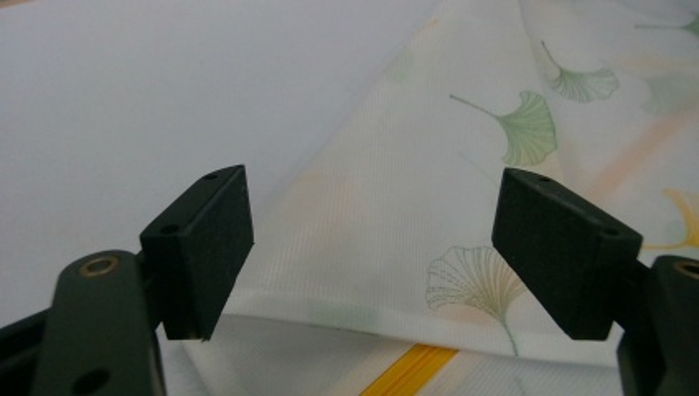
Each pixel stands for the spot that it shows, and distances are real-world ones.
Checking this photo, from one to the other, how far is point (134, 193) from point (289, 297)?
0.333 feet

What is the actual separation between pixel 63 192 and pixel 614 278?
0.756ft

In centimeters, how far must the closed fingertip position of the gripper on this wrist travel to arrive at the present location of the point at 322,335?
7.1

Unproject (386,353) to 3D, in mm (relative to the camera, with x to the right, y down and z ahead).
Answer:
(14, 60, 139)

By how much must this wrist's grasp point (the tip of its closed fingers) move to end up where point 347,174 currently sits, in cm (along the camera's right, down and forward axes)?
(-0.6, -0.8, 8.2)

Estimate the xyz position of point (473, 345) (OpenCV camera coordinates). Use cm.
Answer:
(4.9, 5.8, 13.9)

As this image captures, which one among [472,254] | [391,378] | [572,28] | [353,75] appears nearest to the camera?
[391,378]

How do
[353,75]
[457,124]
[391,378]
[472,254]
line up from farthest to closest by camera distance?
[353,75]
[457,124]
[472,254]
[391,378]

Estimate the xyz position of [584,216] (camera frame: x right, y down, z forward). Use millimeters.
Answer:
(50, 4, 76)

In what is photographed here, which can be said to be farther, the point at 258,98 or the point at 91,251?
the point at 258,98

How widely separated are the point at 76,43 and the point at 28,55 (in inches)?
1.17

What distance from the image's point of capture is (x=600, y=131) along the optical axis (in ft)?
0.69

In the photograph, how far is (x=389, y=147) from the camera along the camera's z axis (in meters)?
0.20

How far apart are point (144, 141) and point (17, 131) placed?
0.07 metres

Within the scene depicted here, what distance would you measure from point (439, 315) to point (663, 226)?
0.411 ft

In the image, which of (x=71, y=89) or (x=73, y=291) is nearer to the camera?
(x=73, y=291)

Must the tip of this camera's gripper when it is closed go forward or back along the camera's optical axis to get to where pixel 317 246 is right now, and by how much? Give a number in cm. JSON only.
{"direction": "forward", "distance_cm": 5.5}

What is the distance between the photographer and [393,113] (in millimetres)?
217

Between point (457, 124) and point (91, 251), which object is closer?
point (91, 251)

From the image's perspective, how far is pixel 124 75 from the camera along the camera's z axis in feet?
0.78

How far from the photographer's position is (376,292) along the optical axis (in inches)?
5.92

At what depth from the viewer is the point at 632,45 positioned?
10.48 inches

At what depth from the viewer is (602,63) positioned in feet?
0.82

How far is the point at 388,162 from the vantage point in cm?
19.4

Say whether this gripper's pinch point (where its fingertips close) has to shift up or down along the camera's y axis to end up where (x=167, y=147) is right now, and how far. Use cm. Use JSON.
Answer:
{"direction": "up", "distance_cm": 2.4}

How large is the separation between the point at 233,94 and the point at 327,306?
0.499 feet

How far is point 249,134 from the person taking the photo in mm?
209
